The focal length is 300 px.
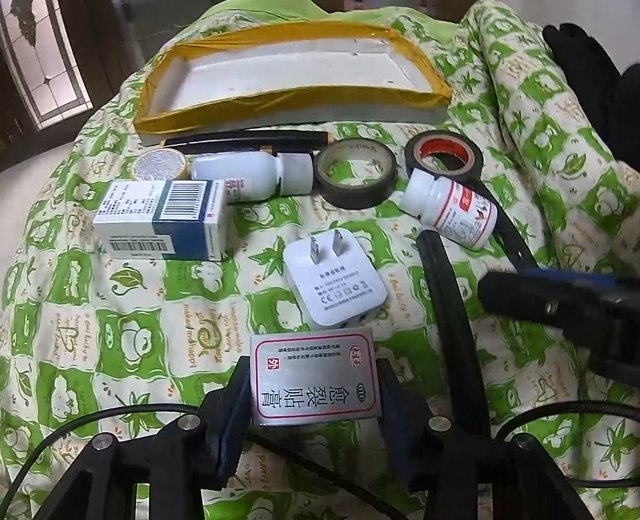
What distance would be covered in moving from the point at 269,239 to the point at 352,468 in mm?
133

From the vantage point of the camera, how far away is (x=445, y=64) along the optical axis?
0.985 ft

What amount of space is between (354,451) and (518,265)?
156 mm

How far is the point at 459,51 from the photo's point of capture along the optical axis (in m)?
0.332

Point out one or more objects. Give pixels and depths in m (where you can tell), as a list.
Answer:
- blue-white box (164, 219): 0.143 m
- white charger plug (335, 285): 0.146 m
- black cable (84, 420)
- round silver lid (159, 167): 0.176 m

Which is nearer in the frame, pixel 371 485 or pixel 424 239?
pixel 371 485

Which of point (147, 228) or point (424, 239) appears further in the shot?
point (424, 239)

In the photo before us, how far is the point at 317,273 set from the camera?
0.489 feet

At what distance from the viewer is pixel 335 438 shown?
0.119 meters

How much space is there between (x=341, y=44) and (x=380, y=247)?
322mm

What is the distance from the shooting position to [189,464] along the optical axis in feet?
0.182

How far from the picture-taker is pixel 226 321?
14.7 cm

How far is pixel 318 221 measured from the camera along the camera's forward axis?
0.194 meters

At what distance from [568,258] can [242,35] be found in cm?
41.8

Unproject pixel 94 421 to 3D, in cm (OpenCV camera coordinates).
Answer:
(-11.5, 7.9, 10.5)

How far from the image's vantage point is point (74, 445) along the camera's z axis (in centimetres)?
9.1

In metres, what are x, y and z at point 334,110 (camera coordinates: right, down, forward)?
(0.012, -0.128, 0.237)
